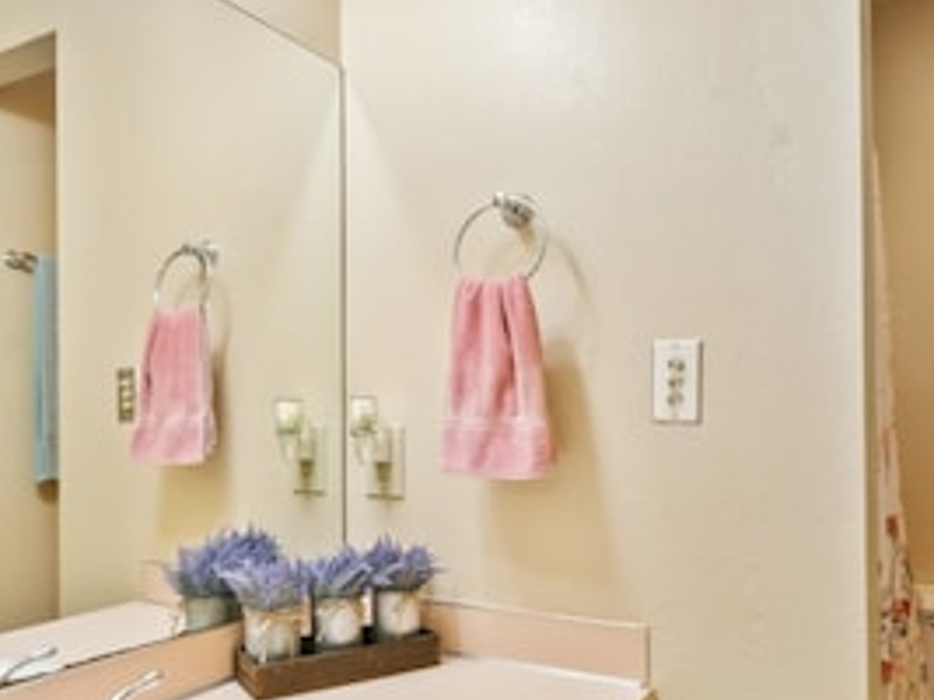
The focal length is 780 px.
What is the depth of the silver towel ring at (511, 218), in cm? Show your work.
Edge pixels: (451, 246), (548, 246)
True span ≈ 15.6 cm
Span in pixels = 548 − 451 = 97 px
Depth = focal length × true span ÷ span in pixels = 780 × 15.6 ÷ 97 = 125.4 cm
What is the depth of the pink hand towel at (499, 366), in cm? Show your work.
Edge pixels: (501, 278), (501, 481)
True span ≈ 31.3 cm
Span in pixels = 481 − 278 = 203 px
Depth = focal length × true span ÷ span in pixels = 780 × 31.3 ÷ 203 = 120.3 cm
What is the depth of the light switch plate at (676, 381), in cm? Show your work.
Edge pixels: (678, 338), (675, 425)
True span ≈ 12.8 cm
Span in pixels = √((678 − 675)² + (425 − 338)²) = 87 px
Depth = focal length × true span ÷ span in pixels = 780 × 12.8 ÷ 87 = 114.8 cm
